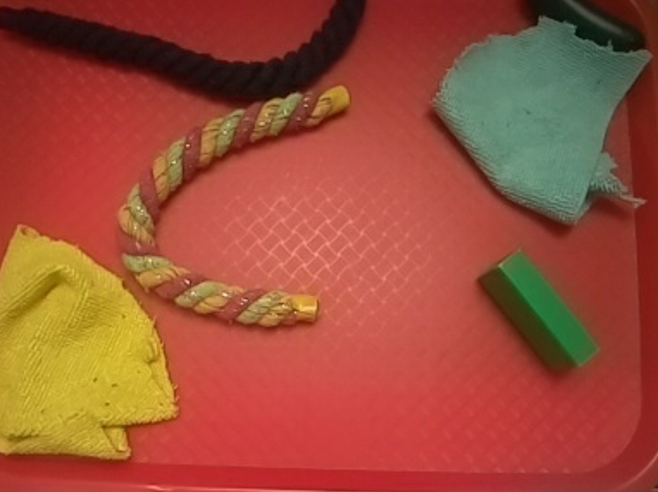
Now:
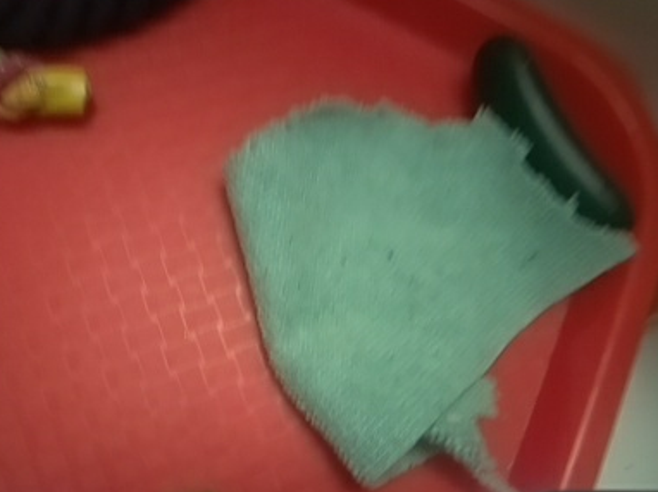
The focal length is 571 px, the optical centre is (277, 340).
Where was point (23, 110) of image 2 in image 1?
[322, 116]
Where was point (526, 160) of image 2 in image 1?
[575, 34]
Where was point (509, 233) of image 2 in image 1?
[582, 75]
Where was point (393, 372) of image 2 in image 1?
[559, 165]
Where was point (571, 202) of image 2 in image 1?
[608, 47]
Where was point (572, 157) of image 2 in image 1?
[600, 22]
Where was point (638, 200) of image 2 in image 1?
[641, 30]
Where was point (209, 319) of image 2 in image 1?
[455, 181]
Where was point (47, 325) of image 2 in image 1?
[381, 216]
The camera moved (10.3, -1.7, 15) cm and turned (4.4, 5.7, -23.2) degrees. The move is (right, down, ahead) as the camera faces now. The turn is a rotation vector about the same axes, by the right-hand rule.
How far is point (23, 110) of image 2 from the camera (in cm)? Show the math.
Same point in image 1: (322, 116)
Lens distortion: too large to triangulate
Depth: about 15.2 cm
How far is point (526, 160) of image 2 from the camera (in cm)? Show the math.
Same point in image 1: (575, 34)
Lens distortion: too large to triangulate
Depth: about 16.2 cm
